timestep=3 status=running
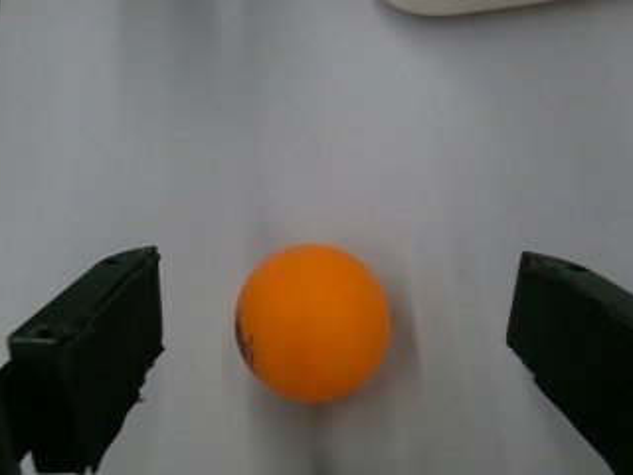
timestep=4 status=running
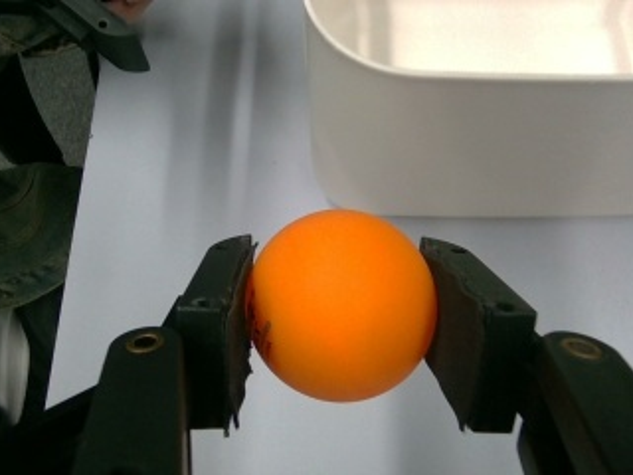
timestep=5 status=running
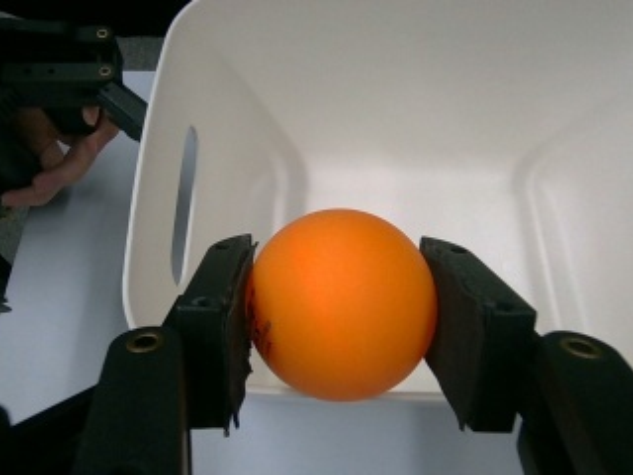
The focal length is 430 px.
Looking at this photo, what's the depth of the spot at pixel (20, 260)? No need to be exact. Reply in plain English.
Measured from the camera, the spot at pixel (20, 260) is 30 cm away.
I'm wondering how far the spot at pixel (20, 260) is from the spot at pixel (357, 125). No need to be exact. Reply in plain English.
The Euclidean distance from the spot at pixel (357, 125) to the spot at pixel (20, 260) measures 26 cm.
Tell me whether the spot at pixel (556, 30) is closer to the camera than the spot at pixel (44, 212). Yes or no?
yes
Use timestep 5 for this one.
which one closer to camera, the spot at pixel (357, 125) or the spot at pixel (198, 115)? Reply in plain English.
Comparing the spot at pixel (357, 125) with the spot at pixel (198, 115), the nearer to the camera is the spot at pixel (198, 115).
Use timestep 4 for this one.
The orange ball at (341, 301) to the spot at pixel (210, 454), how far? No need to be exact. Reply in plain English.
Straight-line distance, the orange ball at (341, 301) to the spot at pixel (210, 454): 21 cm.
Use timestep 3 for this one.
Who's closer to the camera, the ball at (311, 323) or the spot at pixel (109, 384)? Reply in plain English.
Of the ball at (311, 323) and the spot at pixel (109, 384), the camera is closer to the spot at pixel (109, 384).
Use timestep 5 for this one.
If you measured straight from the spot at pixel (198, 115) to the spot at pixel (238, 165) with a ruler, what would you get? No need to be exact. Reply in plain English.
The straight-line distance between the spot at pixel (198, 115) and the spot at pixel (238, 165) is 6 cm.
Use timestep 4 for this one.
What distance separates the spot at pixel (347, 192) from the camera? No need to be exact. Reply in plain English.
Measured from the camera, the spot at pixel (347, 192) is 24 cm away.
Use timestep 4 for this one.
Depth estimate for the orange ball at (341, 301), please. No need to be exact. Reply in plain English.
The depth of the orange ball at (341, 301) is 7 cm.
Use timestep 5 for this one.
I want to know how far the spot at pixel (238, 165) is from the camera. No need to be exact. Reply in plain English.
The estimated depth of the spot at pixel (238, 165) from the camera is 28 cm.
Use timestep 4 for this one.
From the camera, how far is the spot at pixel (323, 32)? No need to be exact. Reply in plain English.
From the lens, the spot at pixel (323, 32) is about 13 cm away.
